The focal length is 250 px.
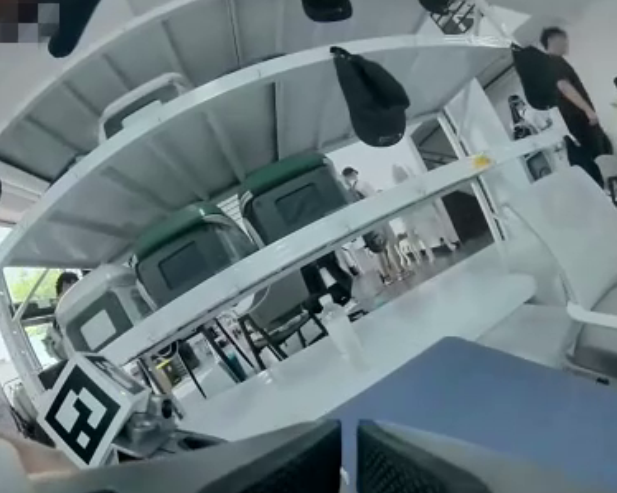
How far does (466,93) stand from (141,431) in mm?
1613

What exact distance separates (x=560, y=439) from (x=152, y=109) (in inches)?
41.65

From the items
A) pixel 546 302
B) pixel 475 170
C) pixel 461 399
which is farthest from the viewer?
pixel 546 302

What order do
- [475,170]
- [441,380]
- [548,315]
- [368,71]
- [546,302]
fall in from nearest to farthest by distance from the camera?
[441,380], [368,71], [475,170], [548,315], [546,302]

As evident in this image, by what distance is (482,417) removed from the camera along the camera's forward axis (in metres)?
0.237

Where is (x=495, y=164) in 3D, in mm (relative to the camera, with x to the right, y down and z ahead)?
(516, -262, 592)

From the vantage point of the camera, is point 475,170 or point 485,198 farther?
point 485,198

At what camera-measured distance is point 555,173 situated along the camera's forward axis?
580mm

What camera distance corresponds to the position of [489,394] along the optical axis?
0.269 metres

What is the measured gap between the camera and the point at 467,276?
904 mm

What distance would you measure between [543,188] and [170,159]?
43.69 inches

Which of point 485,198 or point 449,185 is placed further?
point 485,198

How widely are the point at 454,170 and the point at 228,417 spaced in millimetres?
1015

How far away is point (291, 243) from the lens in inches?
20.47

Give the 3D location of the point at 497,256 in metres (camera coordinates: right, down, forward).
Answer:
(0.857, 0.011, 0.947)

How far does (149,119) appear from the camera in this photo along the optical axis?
0.534 m

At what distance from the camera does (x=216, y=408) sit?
2.768ft

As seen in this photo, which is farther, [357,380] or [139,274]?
[139,274]

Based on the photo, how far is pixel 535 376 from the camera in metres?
0.239

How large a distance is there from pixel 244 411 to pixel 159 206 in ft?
2.649

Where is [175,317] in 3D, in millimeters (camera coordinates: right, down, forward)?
(-278, 135, 482)

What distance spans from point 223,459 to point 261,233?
64.6cm

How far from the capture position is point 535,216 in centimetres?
50.7
